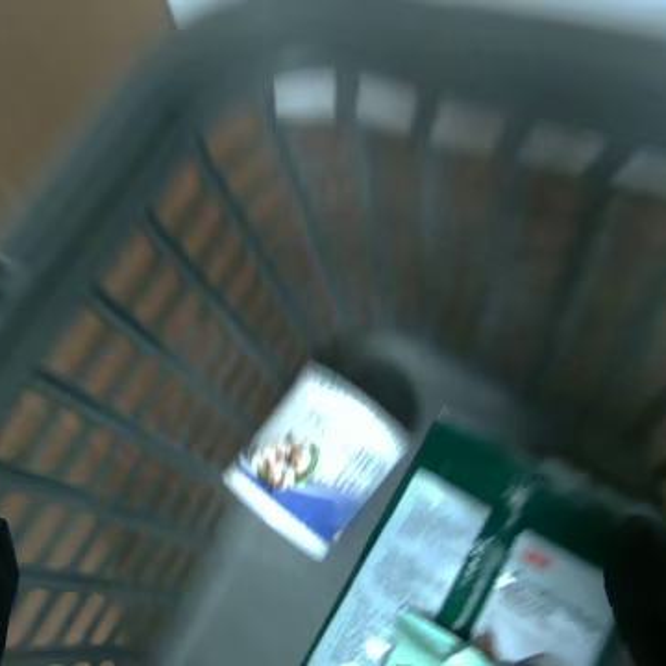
how far ahead of the gripper tips is the basket at (x=576, y=202) along its axis
I need it in millimetres. Number only.
=> 156
How far apart sideways are the gripper tips and the basket at (x=576, y=202), and in what direction? I need it in millimetres. Number only. Positive means left.
=> -100
